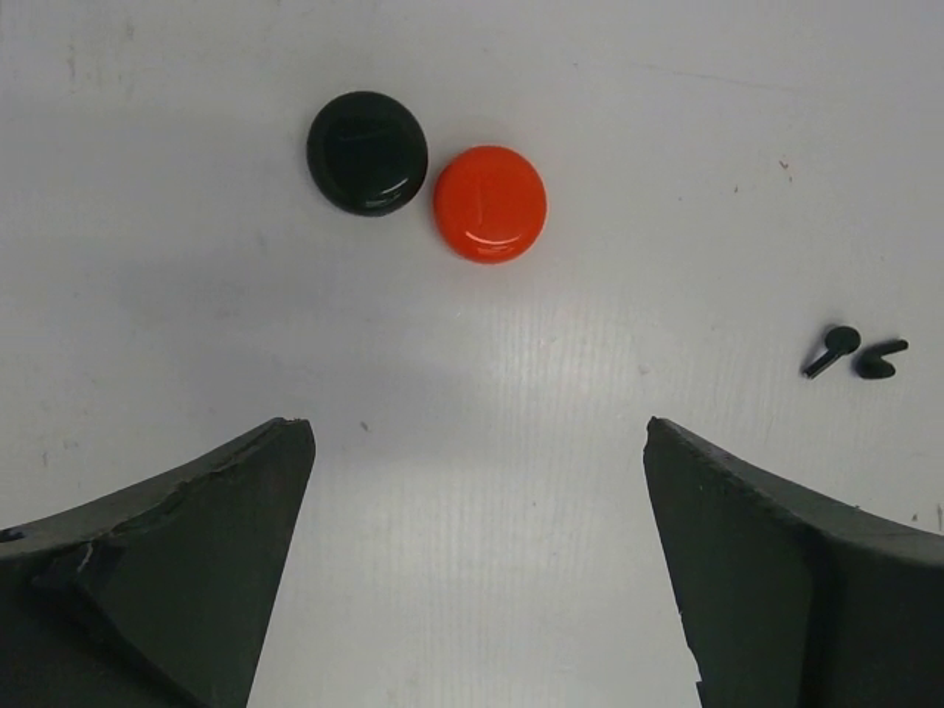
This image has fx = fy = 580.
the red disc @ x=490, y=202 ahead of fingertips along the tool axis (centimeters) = 12
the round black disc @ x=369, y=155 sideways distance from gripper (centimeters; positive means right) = -4
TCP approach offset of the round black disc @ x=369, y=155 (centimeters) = 13
